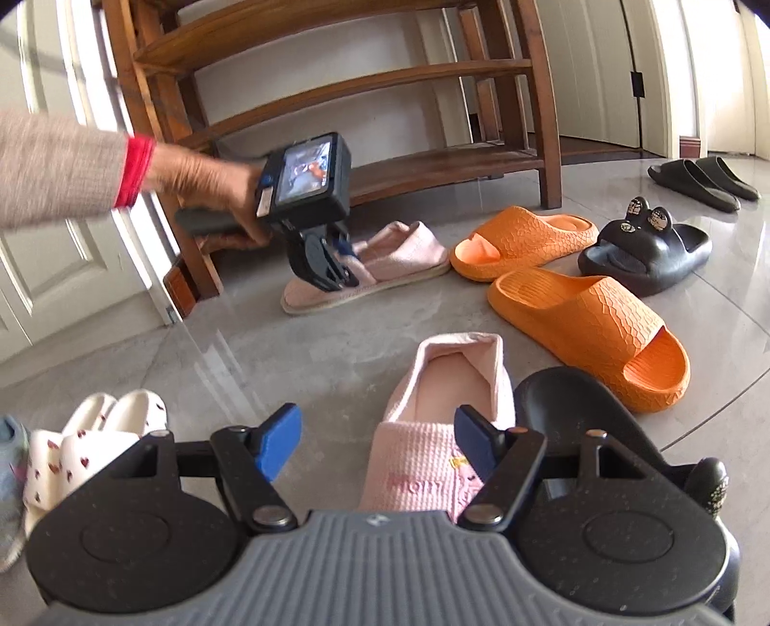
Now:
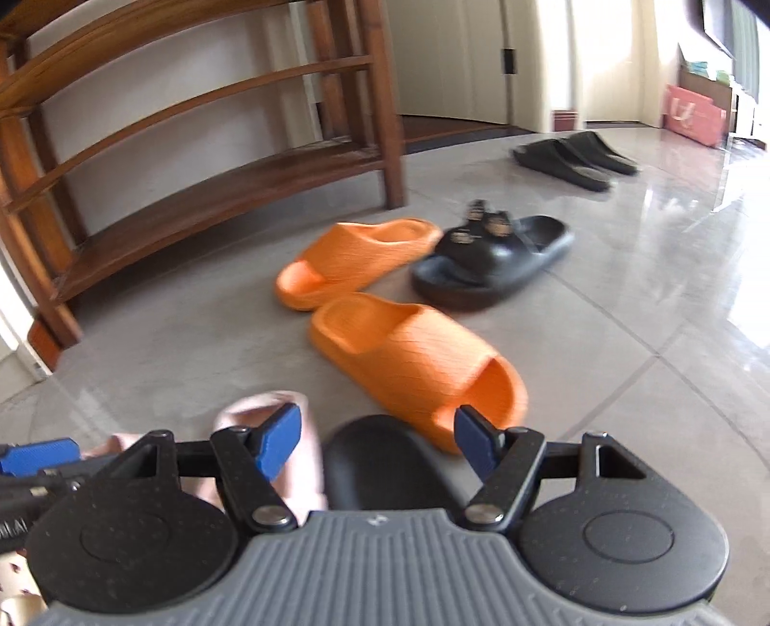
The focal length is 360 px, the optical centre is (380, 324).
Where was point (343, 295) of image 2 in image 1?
[517, 270]
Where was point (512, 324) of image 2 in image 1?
[670, 311]
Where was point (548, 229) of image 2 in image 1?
[692, 235]
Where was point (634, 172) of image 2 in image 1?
[755, 199]
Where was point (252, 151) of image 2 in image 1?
[409, 144]
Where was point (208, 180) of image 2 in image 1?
[365, 166]
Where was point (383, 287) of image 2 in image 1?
[554, 268]
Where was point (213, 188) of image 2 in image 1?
[374, 171]
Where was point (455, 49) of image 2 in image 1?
[586, 71]
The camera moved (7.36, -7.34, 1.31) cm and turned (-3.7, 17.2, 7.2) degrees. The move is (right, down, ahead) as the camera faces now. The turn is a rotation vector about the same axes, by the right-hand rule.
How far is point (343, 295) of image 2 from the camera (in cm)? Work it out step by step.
Match in image 1: (517, 270)
Lens distortion: too large to triangulate
Depth by eye ~ 44.2 cm
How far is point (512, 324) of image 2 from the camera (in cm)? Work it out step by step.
Match in image 1: (670, 311)
Lens distortion: too large to triangulate
Depth by eye ~ 38.5 cm
